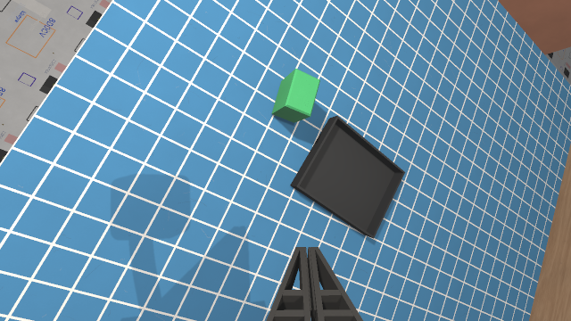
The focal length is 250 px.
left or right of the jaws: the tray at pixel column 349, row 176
Right
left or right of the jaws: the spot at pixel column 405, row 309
Right
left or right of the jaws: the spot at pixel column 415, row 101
Right
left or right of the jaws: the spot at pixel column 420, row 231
Right
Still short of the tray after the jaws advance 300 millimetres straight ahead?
No
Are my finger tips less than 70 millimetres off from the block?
No
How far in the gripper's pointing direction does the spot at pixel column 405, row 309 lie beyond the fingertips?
86 millimetres
